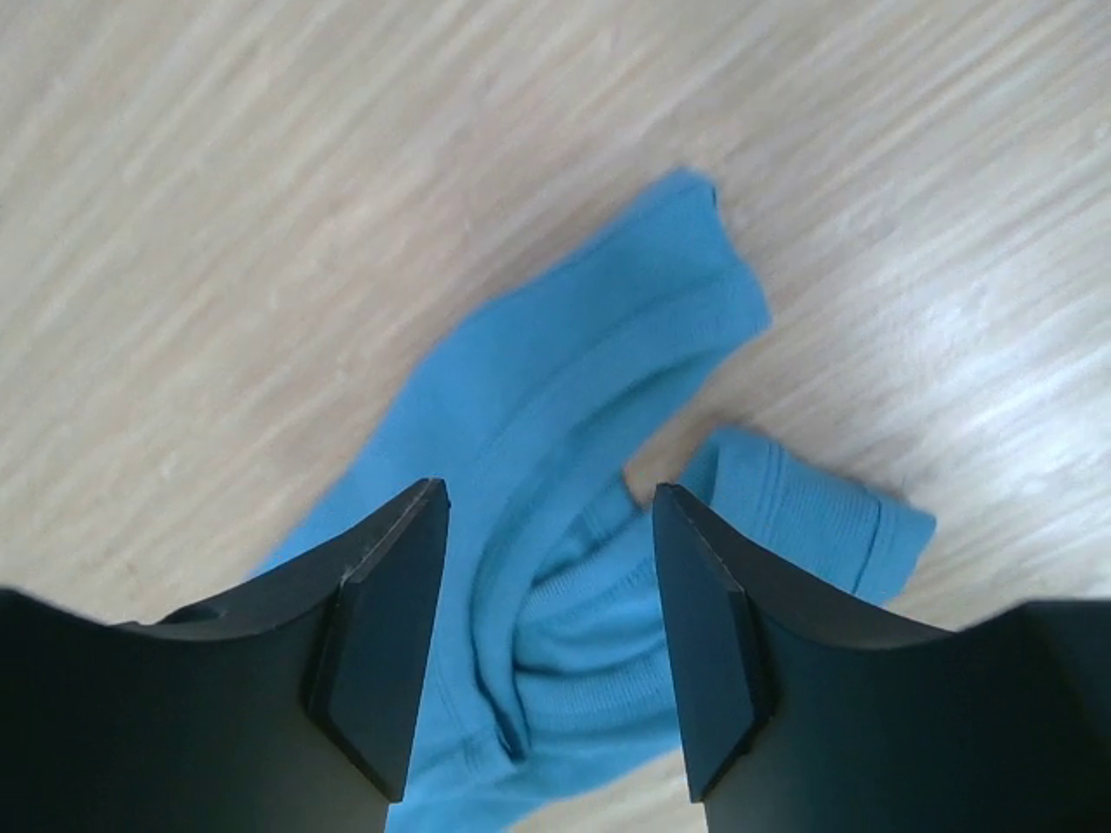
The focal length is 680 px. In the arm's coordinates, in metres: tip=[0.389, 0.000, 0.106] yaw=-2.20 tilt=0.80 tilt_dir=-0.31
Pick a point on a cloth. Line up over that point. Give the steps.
Cloth: at (530, 406)
Going straight down, the gripper lands at: (628, 439)
Gap right in the picture ≈ -0.034 m
Gap up in the picture ≈ 0.010 m
Picture right, in the arm's axes = (cos(yaw), sin(yaw)) = (cos(-2.20), sin(-2.20)) = (-0.589, -0.808)
Picture up, in the arm's axes = (-sin(yaw), cos(yaw)) = (0.808, -0.589)
Move = gap right × picture right + gap up × picture up = -0.034 × (-0.589, -0.808) + 0.010 × (0.808, -0.589) = (0.028, 0.022) m
Target = tip + move = (0.389, 0.000) + (0.028, 0.022) = (0.417, 0.022) m
Length of the move = √(0.028² + 0.022²) = 0.036 m
Lined up to begin with (within 0.02 m)? 0.036 ≥ 0.02, so no
